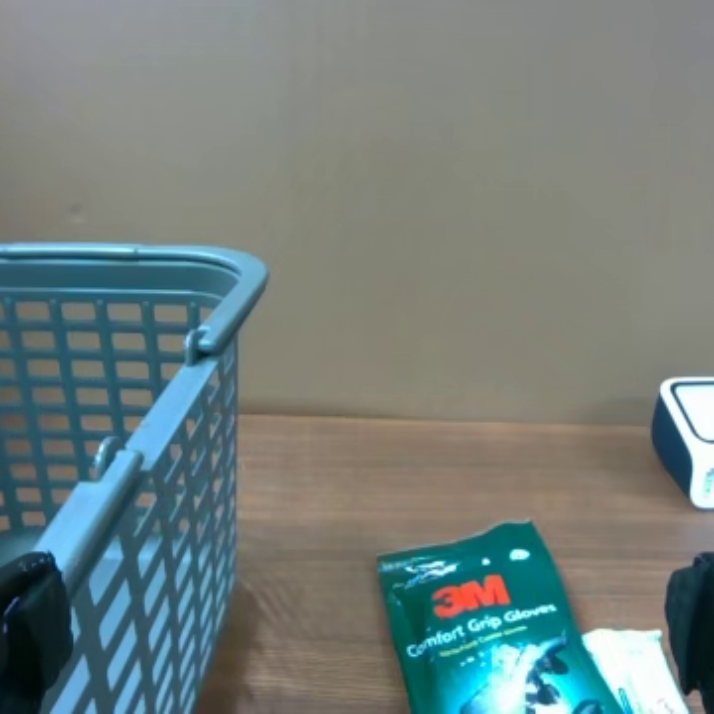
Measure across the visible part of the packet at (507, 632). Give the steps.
Actual size ≈ 12.6 cm
Endpoints: (400, 660), (571, 616)
Size in pixels = sqrt((571 - 400)^2 + (660 - 616)^2) = 177 px
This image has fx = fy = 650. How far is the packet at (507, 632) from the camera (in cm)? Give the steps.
Distance from the camera = focal length * actual size / size in pixels = 650 * 12.6 / 177 = 46.3 cm
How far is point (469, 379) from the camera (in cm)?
76.3
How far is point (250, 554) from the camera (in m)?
0.576
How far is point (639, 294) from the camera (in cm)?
70.2
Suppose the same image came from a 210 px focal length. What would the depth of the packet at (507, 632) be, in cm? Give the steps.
Distance from the camera = focal length * actual size / size in pixels = 210 * 12.6 / 177 = 14.9 cm
